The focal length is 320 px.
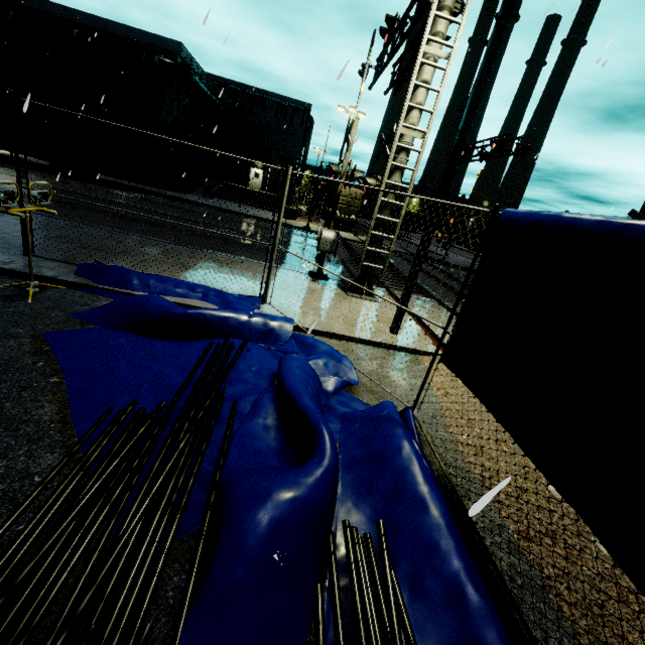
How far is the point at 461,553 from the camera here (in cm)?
275

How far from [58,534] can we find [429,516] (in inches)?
118

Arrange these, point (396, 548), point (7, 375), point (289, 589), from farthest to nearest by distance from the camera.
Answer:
point (7, 375) → point (396, 548) → point (289, 589)

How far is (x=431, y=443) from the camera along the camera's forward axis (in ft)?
14.1

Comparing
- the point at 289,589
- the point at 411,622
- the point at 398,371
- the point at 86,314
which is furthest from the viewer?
the point at 398,371

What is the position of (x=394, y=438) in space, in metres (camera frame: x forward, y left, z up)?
(3.80, -0.85, -1.37)

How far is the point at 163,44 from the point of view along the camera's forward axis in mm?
24109

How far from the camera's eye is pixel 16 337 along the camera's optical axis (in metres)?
4.59

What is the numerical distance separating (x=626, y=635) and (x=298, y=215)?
40700 millimetres

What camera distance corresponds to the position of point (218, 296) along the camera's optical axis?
7238mm

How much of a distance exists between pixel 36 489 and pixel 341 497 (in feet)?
8.82

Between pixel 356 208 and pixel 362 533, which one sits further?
pixel 356 208

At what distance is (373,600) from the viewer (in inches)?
96.7

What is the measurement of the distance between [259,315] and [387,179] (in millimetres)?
5892

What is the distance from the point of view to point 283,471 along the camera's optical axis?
9.50 feet

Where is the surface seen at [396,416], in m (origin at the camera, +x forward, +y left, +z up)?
(4.19, -0.96, -1.22)

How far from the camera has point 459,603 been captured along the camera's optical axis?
248cm

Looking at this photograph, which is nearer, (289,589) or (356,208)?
(289,589)

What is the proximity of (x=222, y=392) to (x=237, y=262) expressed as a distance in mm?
7373

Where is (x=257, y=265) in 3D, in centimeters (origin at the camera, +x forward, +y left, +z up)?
(1113, 224, 197)

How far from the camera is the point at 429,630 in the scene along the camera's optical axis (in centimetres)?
239

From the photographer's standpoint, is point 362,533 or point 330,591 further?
point 362,533

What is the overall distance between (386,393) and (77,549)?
14.4ft
